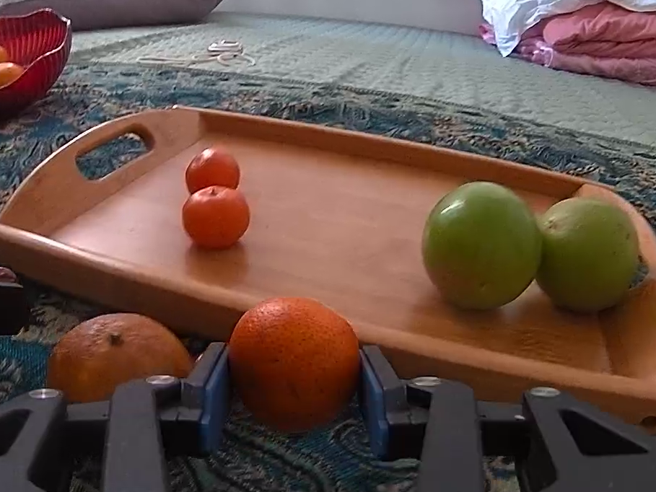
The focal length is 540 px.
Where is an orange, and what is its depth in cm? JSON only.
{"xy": [294, 366], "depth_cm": 12.7}
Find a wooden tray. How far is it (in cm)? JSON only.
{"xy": [338, 203], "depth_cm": 34.6}
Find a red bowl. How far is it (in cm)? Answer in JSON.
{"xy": [38, 40], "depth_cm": 61.9}
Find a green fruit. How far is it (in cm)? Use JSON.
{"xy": [479, 239], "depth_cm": 22.5}
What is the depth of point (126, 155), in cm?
42.1
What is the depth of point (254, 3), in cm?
172.7
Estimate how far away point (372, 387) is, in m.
0.113
